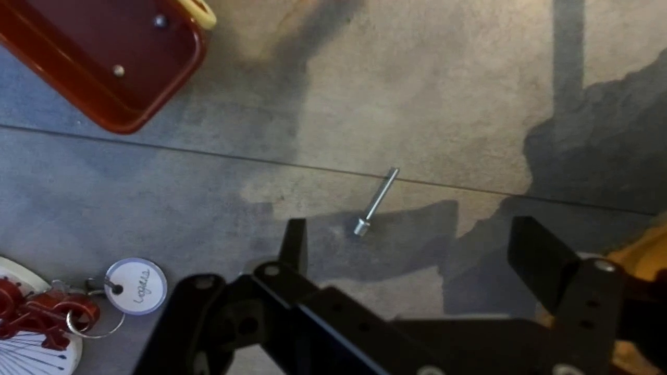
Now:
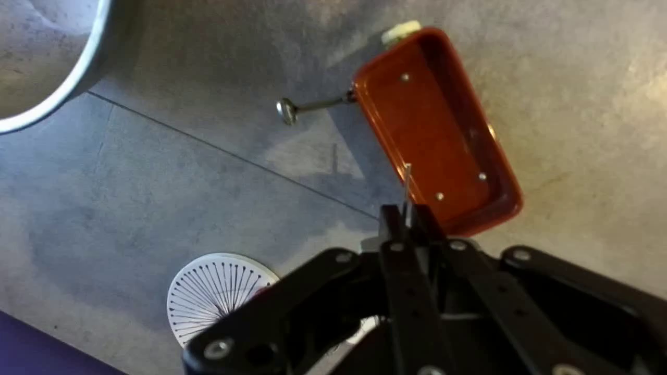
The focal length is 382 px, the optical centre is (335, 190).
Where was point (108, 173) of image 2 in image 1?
out of view
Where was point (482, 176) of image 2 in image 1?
[160, 20]
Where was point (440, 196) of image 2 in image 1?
[118, 70]
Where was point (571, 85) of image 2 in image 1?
out of view
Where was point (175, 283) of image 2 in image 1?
out of view
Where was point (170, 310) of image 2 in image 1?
out of view
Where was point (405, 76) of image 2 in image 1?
out of view
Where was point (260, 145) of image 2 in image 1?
out of view
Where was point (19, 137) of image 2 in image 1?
out of view
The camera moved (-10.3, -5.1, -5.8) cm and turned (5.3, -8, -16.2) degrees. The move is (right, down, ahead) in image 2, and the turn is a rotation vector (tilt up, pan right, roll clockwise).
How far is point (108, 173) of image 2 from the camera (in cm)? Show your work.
Match in image 1: out of view, so can't triangulate
Depth by eye ≈ 28.1 cm
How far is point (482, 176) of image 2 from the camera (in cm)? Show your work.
Match in image 1: (160, 20)
Lens distortion: small
Without the rotation = (160, 20) rotated by (-5.3, 8, 16.2) degrees = (270, 36)
Disparity in x = 270 - 482 = -212 px
Pixels from centre = 270 - 335 = -65 px
Depth = (focal length × move right - pixels from centre × move ahead) / disparity = (382 × (-10.3) - (-65) × (-5.8)) / (-212) = (-3934.6 - 377) / (-212) = -4311.6 / (-212) = 20.3 cm
